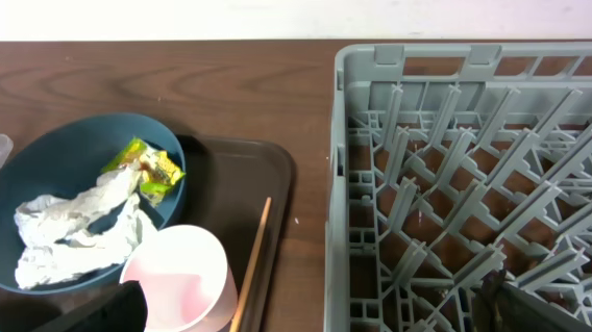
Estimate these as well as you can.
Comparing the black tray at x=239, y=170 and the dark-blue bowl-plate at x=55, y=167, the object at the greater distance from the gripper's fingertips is the dark-blue bowl-plate.
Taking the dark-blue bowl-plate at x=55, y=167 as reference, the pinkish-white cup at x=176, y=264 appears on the right side in the photo.
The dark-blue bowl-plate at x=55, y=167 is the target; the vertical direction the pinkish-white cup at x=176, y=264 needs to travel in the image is up.
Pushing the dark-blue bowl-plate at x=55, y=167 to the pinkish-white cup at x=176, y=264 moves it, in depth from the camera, closer
